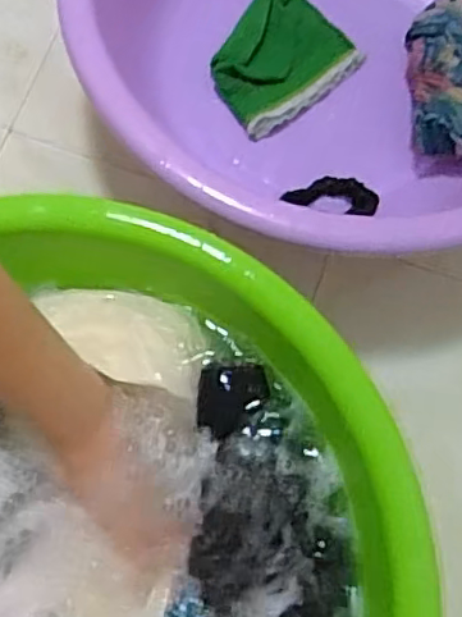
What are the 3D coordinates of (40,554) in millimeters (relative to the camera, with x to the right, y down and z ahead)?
(-120, 154, 487)

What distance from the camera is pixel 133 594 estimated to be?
48.4 centimetres

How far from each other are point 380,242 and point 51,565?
287 millimetres

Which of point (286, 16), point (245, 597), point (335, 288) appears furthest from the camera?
point (286, 16)

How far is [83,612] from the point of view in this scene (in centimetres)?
47.4

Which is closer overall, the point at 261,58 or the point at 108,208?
the point at 108,208

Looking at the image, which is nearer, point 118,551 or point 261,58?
point 118,551

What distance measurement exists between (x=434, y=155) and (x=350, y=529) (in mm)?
320

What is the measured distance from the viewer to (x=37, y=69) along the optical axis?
66.2 centimetres

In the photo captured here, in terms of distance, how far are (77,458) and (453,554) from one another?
0.291m

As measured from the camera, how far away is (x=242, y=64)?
66.6 centimetres

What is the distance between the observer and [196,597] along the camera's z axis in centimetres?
48.7

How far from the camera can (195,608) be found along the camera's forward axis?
48.5cm

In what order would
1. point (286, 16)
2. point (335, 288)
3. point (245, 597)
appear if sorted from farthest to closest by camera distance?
point (286, 16), point (335, 288), point (245, 597)

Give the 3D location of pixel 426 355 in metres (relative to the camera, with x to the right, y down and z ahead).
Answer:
(0.154, 0.036, 0.623)

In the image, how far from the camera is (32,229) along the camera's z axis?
48.3cm

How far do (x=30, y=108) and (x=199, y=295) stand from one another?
0.906 ft

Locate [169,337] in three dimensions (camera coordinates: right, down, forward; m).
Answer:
(-0.041, 0.019, 0.515)

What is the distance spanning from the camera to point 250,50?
26.36 inches

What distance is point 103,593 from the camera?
1.575ft

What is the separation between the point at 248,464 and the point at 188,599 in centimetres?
9.0

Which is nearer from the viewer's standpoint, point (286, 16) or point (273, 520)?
point (273, 520)

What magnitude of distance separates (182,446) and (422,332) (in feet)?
0.765
